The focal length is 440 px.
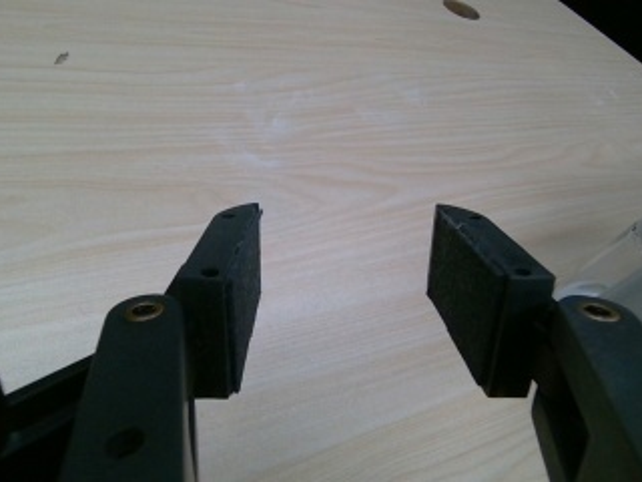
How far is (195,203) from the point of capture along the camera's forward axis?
0.239 meters

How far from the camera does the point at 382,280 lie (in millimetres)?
240

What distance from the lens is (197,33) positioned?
0.344 m

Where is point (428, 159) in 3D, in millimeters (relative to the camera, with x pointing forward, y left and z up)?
(320, -79, 60)

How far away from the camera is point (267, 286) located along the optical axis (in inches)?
8.59

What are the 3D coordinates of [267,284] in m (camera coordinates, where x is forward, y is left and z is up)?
(0.219, 0.027, -0.022)

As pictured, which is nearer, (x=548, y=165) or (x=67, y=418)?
(x=67, y=418)

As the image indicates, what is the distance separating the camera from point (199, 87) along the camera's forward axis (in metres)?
0.303

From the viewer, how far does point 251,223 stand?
102mm

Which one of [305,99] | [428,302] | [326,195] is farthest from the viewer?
[305,99]

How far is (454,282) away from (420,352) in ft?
0.422

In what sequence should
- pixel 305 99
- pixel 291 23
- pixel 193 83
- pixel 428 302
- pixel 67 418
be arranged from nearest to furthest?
pixel 67 418
pixel 428 302
pixel 193 83
pixel 305 99
pixel 291 23

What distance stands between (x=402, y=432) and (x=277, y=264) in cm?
10.0

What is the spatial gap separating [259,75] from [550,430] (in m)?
0.314

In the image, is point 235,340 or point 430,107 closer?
point 235,340

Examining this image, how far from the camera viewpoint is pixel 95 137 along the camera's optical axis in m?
0.249

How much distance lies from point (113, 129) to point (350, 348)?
0.187 meters

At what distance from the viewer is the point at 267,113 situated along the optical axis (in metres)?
0.304

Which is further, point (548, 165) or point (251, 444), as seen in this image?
point (548, 165)

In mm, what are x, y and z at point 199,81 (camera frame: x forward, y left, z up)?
(307, 86, 113)

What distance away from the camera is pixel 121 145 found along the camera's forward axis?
0.823 feet

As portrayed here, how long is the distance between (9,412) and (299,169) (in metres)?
0.228

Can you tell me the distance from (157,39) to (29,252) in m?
0.203
